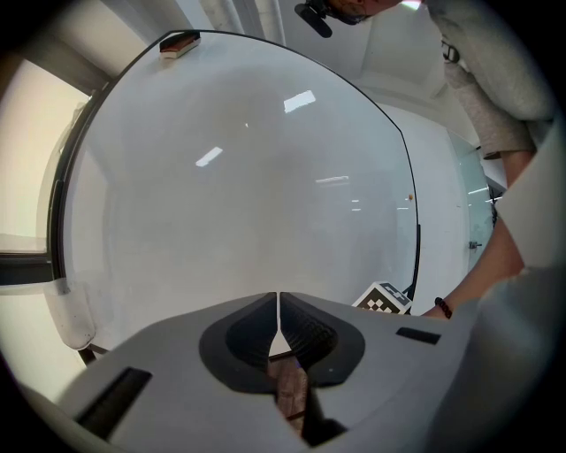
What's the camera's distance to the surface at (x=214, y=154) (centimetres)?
17.6 centimetres
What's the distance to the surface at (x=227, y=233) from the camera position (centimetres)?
18.4 centimetres
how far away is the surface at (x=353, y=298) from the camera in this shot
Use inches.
11.4 inches
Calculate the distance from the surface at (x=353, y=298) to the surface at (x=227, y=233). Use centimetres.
32.8 centimetres
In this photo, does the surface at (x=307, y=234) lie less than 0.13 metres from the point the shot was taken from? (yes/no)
no
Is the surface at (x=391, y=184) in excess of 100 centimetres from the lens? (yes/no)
no
